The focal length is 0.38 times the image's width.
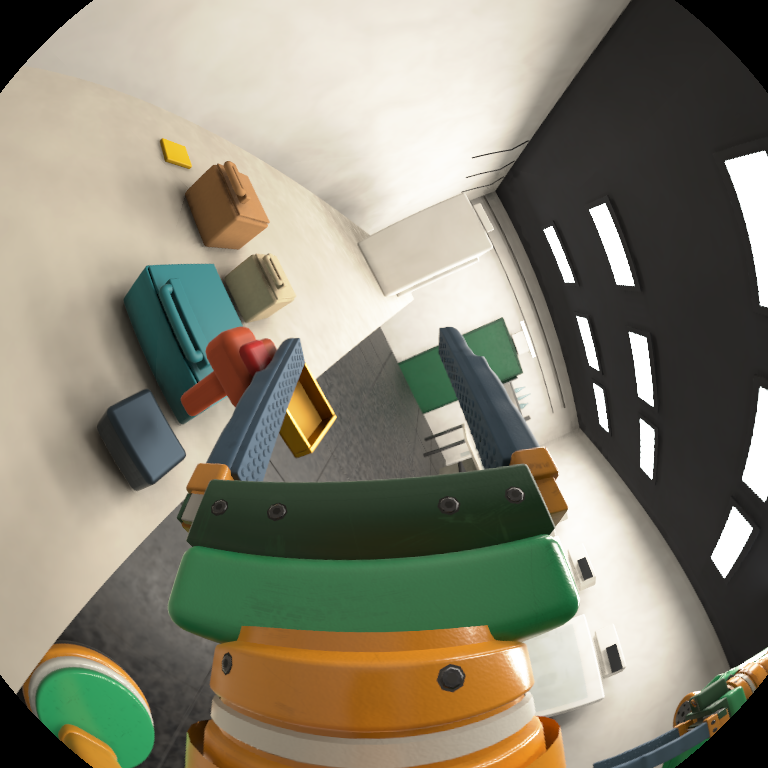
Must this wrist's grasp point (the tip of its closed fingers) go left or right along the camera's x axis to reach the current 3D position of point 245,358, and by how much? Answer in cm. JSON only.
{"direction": "left", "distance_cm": 6.3}

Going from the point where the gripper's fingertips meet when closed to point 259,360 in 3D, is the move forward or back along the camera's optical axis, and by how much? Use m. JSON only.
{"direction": "back", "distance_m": 0.025}

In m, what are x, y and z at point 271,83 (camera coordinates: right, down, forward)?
(-0.465, -1.242, 0.667)

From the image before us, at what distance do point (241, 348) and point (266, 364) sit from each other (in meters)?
0.016

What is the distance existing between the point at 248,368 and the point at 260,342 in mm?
18

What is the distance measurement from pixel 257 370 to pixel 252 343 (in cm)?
1.5

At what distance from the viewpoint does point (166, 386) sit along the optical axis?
0.780ft

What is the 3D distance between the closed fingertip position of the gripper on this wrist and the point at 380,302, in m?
1.395

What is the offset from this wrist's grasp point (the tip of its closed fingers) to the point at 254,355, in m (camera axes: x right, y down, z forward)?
(-0.059, 0.008, -0.027)

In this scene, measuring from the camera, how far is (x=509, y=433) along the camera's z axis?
0.086 metres

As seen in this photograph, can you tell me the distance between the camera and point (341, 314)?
86.0cm

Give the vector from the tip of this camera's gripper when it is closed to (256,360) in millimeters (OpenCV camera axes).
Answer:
(-58, 11, -27)

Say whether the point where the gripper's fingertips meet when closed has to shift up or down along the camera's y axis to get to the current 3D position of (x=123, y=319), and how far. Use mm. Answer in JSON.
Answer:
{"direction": "up", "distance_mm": 45}

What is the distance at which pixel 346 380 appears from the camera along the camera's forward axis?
9.570 ft

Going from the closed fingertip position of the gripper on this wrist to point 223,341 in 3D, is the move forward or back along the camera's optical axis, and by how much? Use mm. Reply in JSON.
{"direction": "back", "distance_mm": 34}

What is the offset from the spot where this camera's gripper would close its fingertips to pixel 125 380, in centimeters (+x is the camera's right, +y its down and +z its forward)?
(-24.3, 1.9, 3.7)

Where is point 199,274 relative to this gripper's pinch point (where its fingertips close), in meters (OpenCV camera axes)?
(-0.202, -0.102, 0.102)

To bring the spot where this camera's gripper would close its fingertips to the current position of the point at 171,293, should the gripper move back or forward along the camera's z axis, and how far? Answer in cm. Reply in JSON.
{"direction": "forward", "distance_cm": 4.1}

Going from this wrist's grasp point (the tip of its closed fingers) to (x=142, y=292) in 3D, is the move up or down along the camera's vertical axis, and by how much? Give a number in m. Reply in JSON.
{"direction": "up", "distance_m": 0.068}

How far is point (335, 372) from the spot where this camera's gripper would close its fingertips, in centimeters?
262.7
